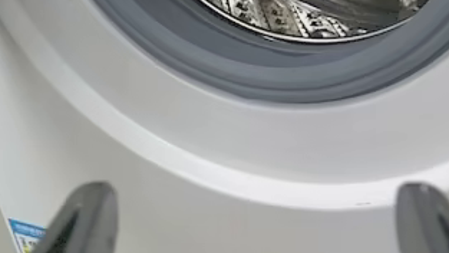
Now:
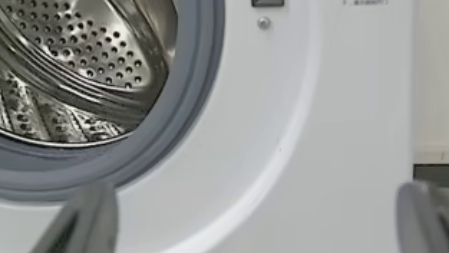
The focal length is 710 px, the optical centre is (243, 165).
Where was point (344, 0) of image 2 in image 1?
out of view
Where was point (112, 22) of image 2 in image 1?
out of view
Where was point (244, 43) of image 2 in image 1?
out of view
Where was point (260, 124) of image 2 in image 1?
out of view
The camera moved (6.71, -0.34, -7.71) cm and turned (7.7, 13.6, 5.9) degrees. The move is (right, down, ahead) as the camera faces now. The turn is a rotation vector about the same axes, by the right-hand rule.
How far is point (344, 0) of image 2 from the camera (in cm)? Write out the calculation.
Same point in image 1: out of view, so can't triangulate
Depth ≈ 44.8 cm
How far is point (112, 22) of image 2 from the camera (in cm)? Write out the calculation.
Same point in image 1: out of view, so can't triangulate
Depth ≈ 90.6 cm
